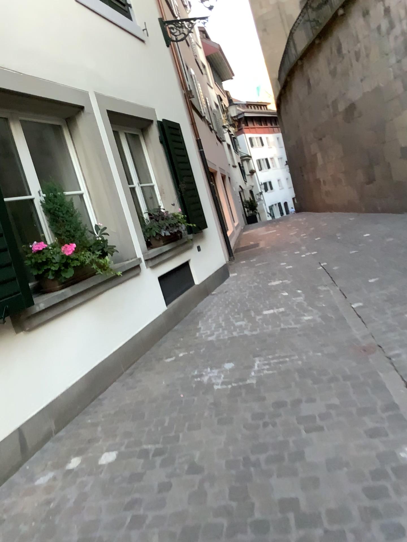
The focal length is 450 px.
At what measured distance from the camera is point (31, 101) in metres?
3.64

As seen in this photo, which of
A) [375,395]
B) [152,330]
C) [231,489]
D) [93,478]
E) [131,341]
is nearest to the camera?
[231,489]

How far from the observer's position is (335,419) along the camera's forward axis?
95.6 inches

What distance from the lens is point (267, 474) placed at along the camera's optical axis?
6.87 ft

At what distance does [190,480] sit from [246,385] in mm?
1016

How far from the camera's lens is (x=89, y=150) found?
4316 mm

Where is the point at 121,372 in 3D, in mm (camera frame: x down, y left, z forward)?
(926, 702, 3869)

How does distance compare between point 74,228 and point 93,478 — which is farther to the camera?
point 74,228

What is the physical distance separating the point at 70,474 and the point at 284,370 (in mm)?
1561

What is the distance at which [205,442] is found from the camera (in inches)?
98.0

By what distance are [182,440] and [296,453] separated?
27.1 inches

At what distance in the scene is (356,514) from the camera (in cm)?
173

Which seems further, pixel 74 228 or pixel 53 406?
pixel 74 228

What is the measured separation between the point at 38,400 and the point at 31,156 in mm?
2216

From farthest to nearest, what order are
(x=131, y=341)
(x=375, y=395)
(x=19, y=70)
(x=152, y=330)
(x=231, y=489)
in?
1. (x=152, y=330)
2. (x=131, y=341)
3. (x=19, y=70)
4. (x=375, y=395)
5. (x=231, y=489)

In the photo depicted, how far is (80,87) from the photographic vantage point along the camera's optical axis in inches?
164

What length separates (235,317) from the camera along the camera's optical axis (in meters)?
4.91

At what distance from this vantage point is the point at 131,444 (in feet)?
8.69

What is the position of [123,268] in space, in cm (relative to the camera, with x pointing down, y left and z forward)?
(4, 78, 439)

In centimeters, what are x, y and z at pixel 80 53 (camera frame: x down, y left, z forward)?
(-206, 118, 436)

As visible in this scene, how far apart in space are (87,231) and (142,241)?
905 millimetres

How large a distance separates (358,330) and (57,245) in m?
2.52

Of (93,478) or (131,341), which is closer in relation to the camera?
(93,478)
